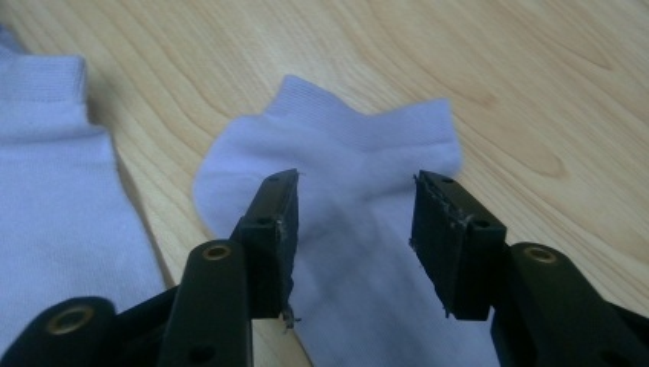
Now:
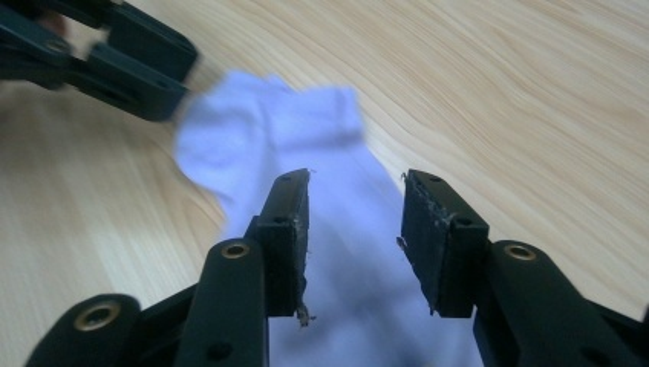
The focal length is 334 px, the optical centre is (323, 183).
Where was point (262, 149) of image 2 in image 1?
out of view
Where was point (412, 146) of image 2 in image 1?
[188, 136]
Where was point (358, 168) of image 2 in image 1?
[96, 175]
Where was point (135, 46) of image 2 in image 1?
moved
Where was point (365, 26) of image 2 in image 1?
out of view
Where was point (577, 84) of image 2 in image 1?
[428, 49]
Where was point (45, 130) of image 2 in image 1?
out of view
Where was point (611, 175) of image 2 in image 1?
hidden
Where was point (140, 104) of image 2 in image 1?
moved
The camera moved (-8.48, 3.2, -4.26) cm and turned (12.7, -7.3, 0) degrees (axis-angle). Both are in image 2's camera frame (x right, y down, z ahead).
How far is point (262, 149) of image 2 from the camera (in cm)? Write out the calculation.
Same point in image 1: out of view, so can't triangulate
Depth by eye ~ 17.8 cm
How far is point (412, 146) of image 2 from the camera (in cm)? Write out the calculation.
Same point in image 1: (188, 136)
Lens distortion: small
With the camera's turn undone = (188, 136) rotated by (-12.7, 7.3, 0) degrees = (236, 211)
Parallax in x = 236 - 412 = -176 px
Pixels from centre = 236 - 323 = -87 px
Depth = (focal length * move right - pixels from centre * move ahead) / parallax = (334 * (-8.48) - (-87) * (-4.26)) / (-176) = (-2832.32 - 370.62) / (-176) = -3202.94 / (-176) = 18.2 cm
